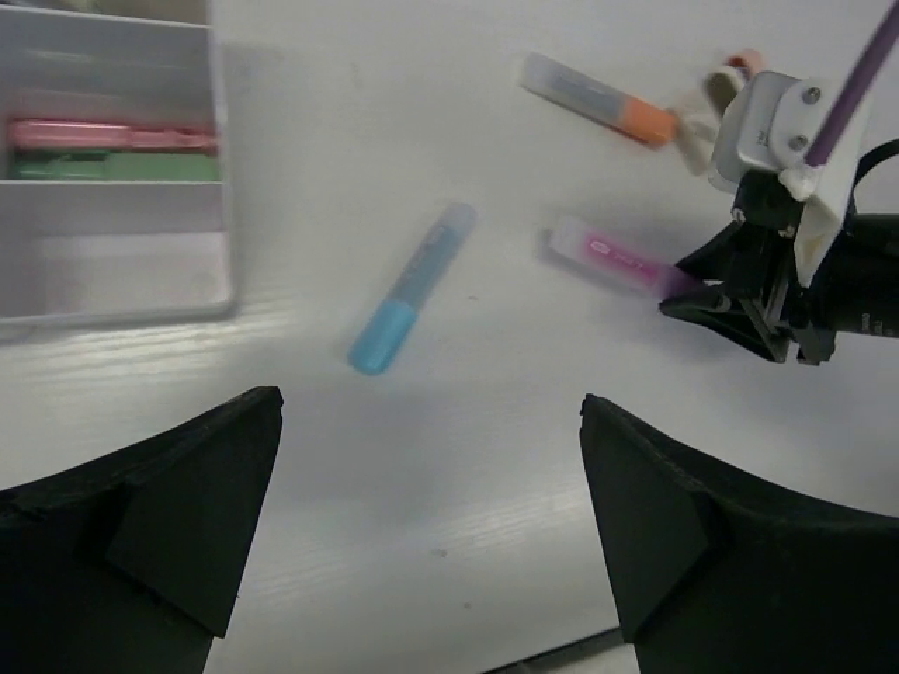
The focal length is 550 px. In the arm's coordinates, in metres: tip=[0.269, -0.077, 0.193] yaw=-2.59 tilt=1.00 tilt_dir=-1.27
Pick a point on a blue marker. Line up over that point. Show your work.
Blue marker: pixel (375, 347)
Spot straight below the gripper: (327, 390)
Gap right in the image ≈ 0.023 m
Gap up in the image ≈ 0.024 m
Image right, in the arm's axes = (cos(yaw), sin(yaw)) = (cos(-2.59), sin(-2.59)) = (-0.852, -0.524)
Image up, in the arm's axes = (-sin(yaw), cos(yaw)) = (0.524, -0.852)
Move = gap right × image right + gap up × image up = 0.023 × (-0.852, -0.524) + 0.024 × (0.524, -0.852) = (-0.007, -0.033) m
New position = tip + move = (0.269, -0.077) + (-0.007, -0.033) = (0.262, -0.110) m
Distance to move = √((-0.007)² + (-0.033)²) = 0.034 m
Lined up before the move (within 0.02 m)? 0.034 ≥ 0.02, so no
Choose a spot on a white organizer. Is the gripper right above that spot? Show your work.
White organizer: pixel (94, 253)
Spot straight below the gripper: (327, 390)
Gap right in the image ≈ -0.120 m
Gap up in the image ≈ 0.069 m
Image right, in the arm's axes = (cos(yaw), sin(yaw)) = (cos(-2.59), sin(-2.59)) = (-0.852, -0.524)
Image up, in the arm's axes = (-sin(yaw), cos(yaw)) = (0.524, -0.852)
Move = gap right × image right + gap up × image up = -0.120 × (-0.852, -0.524) + 0.069 × (0.524, -0.852) = (0.138, 0.004) m
New position = tip + move = (0.269, -0.077) + (0.138, 0.004) = (0.407, -0.073) m
Distance to move = √(0.138² + 0.004²) = 0.138 m
Lined up (within 0.02 m)? 0.138 ≥ 0.02, so no
